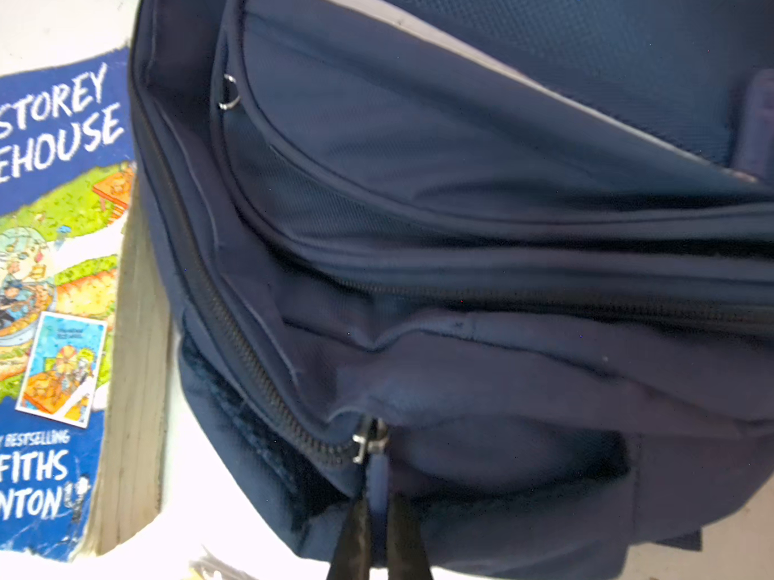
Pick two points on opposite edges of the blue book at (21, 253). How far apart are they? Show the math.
Actual size: about 20.3 cm
Edge pixels: (4, 549), (32, 71)
Apparent size = sqrt((32 - 4)^2 + (549 - 71)^2) = 479 px
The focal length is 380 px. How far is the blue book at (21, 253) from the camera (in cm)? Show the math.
Distance = focal length * actual size / apparent size = 380 * 20.3 / 479 = 16.1 cm
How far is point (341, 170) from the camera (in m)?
0.118
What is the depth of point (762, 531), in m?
0.150
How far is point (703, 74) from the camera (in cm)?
11.4
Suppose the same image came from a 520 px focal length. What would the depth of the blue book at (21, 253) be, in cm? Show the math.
Distance = focal length * actual size / apparent size = 520 * 20.3 / 479 = 22.0 cm
